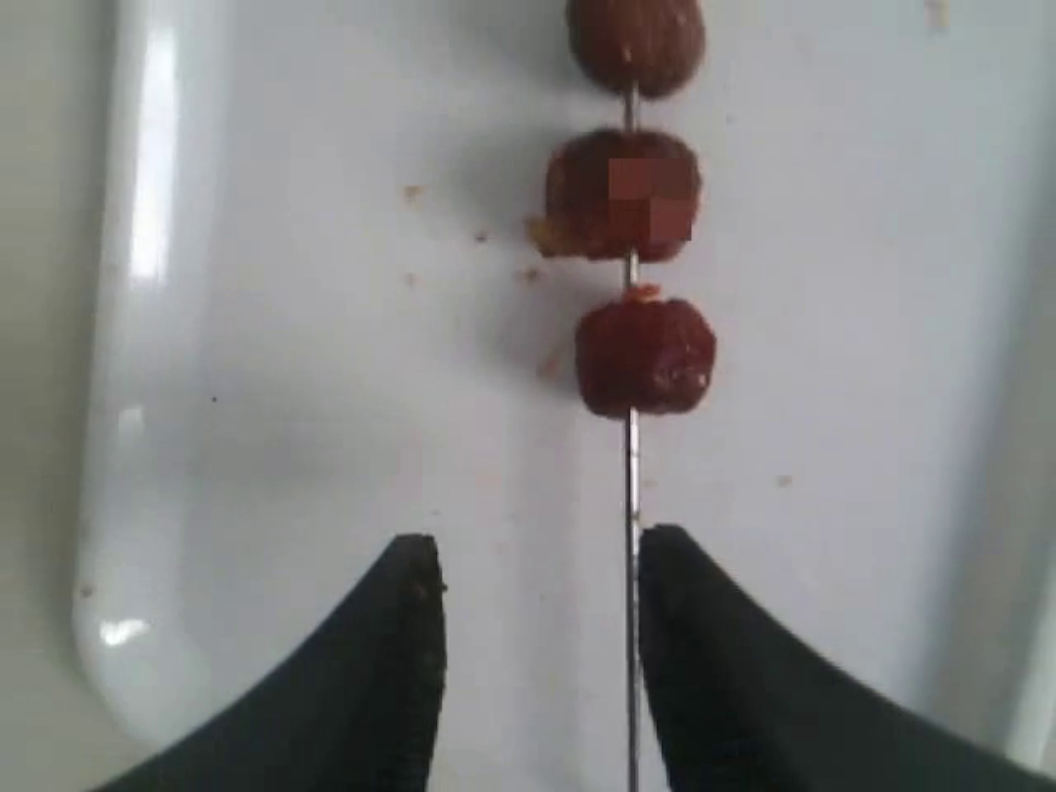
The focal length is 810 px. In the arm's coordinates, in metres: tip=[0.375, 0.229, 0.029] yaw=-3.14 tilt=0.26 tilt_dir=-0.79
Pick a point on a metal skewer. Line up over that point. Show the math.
Metal skewer: at (632, 438)
Spot straight below the gripper: (570, 495)
Offset right in the picture ≈ 0.012 m
Offset up in the picture ≈ 0.014 m
Picture right, in the arm's axes = (cos(yaw), sin(yaw)) = (cos(-3.14), sin(-3.14)) = (-1.000, -0.002)
Picture up, in the arm's axes = (-sin(yaw), cos(yaw)) = (0.002, -1.000)
Move = offset right * picture right + offset up * picture up = 0.012 * (-1.000, -0.002) + 0.014 * (0.002, -1.000) = (-0.012, -0.014) m
Goal = tip + move = (0.375, 0.229) + (-0.012, -0.014) = (0.363, 0.215) m
Distance to move = sqrt((-0.012)^2 + (-0.014)^2) = 0.018 m
Lined up already (within 0.02 m)? 0.018 < 0.02, so yes
